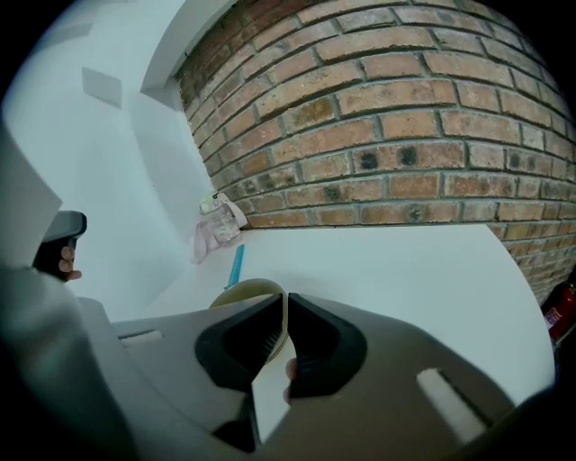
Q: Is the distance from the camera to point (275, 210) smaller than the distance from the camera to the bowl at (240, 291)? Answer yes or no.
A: no
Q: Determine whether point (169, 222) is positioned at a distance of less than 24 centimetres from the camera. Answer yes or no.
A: no
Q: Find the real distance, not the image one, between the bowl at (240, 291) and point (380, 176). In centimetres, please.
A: 32.4 centimetres
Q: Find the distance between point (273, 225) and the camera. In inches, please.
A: 17.4 inches
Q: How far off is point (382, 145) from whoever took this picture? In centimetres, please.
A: 20.1 centimetres
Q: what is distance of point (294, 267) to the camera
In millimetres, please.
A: 268 millimetres
